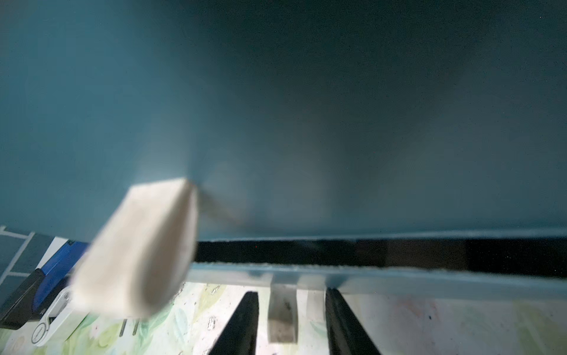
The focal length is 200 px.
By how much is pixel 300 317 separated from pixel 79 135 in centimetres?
20.1

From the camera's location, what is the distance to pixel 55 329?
252 mm

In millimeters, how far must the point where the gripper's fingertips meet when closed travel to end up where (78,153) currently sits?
90

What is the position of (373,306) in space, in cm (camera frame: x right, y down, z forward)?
(7.6, 10.0, 17.2)

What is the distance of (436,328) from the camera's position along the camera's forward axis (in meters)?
0.154

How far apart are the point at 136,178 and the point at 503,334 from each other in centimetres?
23.6

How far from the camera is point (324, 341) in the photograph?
173 millimetres

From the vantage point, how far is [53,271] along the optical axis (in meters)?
0.270

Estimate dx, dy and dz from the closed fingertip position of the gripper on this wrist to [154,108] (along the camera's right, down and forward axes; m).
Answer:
(-0.025, -0.064, -0.058)

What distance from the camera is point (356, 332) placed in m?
0.067

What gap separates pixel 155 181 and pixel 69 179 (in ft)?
0.080

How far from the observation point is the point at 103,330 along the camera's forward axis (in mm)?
254

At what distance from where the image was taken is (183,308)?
23.1 centimetres

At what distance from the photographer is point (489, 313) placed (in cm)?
14.8

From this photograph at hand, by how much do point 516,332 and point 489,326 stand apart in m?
0.015

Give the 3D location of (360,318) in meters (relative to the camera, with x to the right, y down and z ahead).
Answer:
(0.065, 0.109, 0.172)

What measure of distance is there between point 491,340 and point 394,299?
0.063 metres

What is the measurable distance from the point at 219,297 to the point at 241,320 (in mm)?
177

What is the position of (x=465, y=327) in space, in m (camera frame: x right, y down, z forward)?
(0.136, 0.101, 0.149)

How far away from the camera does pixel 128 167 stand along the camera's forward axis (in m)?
0.046
